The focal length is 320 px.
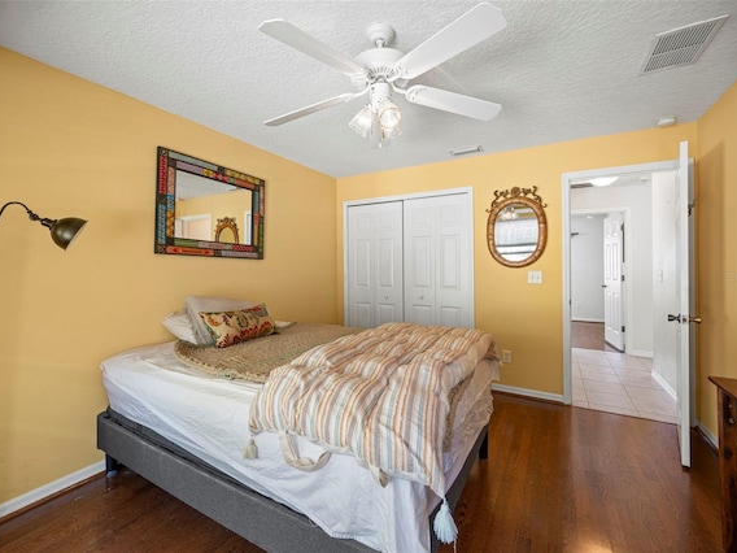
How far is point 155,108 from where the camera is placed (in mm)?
2298

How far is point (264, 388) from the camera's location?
1.24 meters

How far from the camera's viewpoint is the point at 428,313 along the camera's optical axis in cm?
371

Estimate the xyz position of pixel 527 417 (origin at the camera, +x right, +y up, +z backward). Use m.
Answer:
(1.36, -1.21, -2.76)

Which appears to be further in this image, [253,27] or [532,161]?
[532,161]

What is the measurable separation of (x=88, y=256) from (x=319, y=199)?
247 centimetres

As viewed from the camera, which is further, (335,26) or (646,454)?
(646,454)

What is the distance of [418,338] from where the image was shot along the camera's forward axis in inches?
78.1

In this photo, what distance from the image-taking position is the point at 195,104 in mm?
2271

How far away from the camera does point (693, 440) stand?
2389 millimetres

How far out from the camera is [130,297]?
214 cm

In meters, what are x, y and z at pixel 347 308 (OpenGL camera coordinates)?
(-0.30, -0.43, -4.24)

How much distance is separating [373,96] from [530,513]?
7.47 ft

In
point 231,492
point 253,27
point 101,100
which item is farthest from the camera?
point 101,100

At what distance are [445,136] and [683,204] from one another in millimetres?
1762

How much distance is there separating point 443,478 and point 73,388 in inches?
87.2

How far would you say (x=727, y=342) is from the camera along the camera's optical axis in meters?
2.16

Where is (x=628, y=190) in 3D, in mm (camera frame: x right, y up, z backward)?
(3828, 1274, -4789)

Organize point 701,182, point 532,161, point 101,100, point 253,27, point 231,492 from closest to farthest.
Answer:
point 231,492 → point 253,27 → point 101,100 → point 701,182 → point 532,161

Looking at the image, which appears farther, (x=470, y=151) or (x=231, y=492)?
(x=470, y=151)

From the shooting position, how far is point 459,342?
187cm

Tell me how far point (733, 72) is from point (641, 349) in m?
3.88

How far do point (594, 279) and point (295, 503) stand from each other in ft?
27.7
